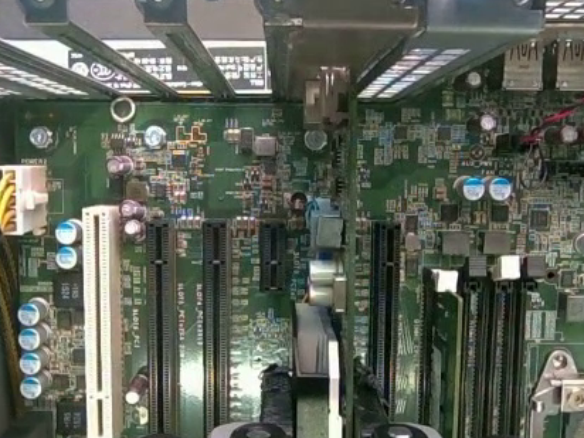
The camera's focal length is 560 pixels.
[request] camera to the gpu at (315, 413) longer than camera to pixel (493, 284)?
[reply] No
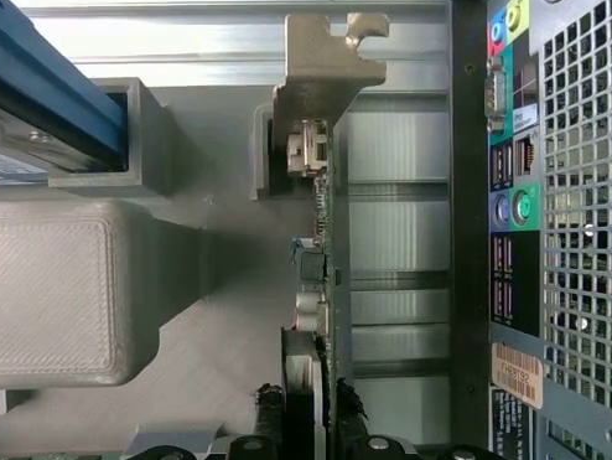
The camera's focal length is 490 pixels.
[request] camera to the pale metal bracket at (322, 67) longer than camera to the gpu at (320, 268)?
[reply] No
